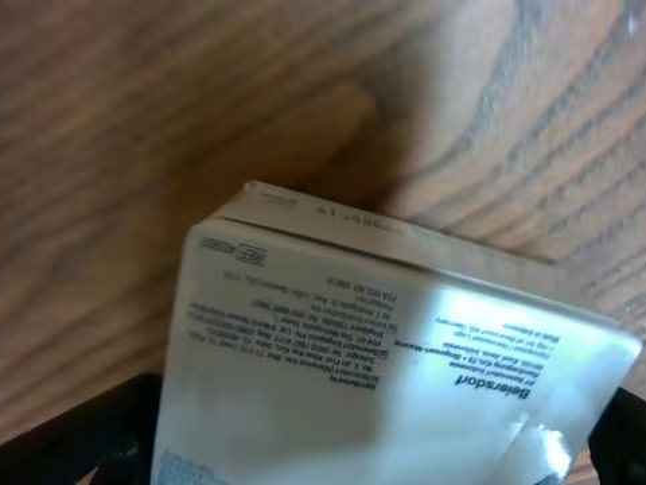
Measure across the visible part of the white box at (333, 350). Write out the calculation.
Physical size: about 8.0 cm
Opposite edges: (171, 328), (613, 389)
Size in the image = sqrt((613 - 171)^2 + (389 - 328)^2) = 446 px
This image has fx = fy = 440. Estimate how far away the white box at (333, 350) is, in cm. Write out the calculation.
Depth = focal length * physical size / size in the image = 440 * 8.0 / 446 = 7.9 cm
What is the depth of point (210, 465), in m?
0.08
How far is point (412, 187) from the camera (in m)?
0.10
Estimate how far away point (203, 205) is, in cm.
10.8
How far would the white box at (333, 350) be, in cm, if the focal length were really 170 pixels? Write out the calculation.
Depth = focal length * physical size / size in the image = 170 * 8.0 / 446 = 3.0 cm
